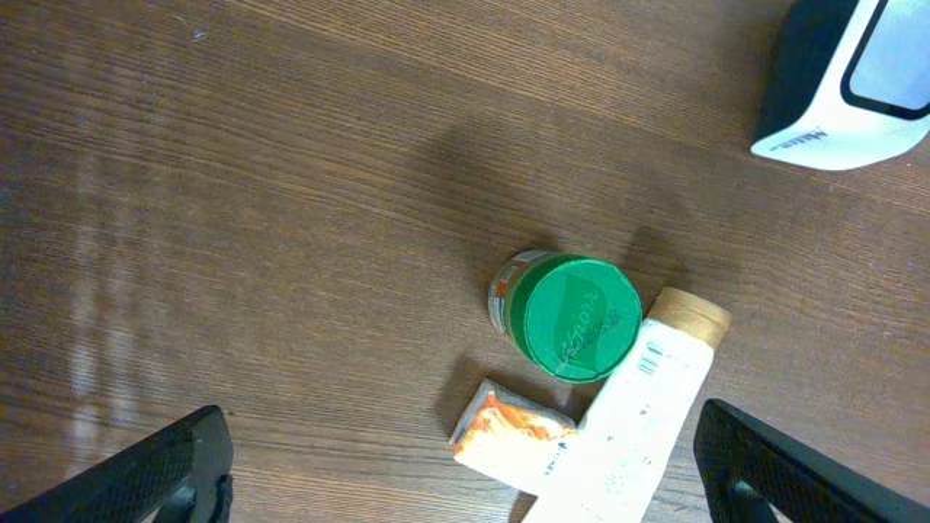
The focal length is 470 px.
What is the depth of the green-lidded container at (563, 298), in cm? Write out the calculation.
Actual span: about 6.4 cm
Edges: (525, 354), (608, 263)
Span in the image = sqrt((608 - 525)^2 + (354 - 263)^2) = 123 px
Distance from the camera = focal length * actual span / span in the image = 470 * 6.4 / 123 = 24.5 cm
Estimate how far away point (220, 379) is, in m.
0.294
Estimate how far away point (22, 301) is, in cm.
27.1
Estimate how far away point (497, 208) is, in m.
0.318
